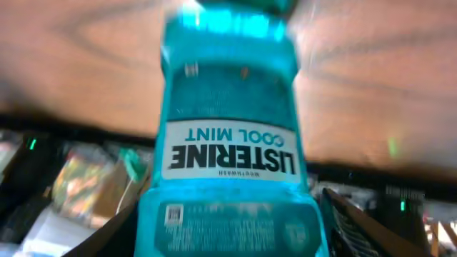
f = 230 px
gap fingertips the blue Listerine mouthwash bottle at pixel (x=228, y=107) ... 4.6cm
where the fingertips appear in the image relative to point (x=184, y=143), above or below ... below
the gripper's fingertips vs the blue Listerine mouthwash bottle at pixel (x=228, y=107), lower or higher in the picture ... lower
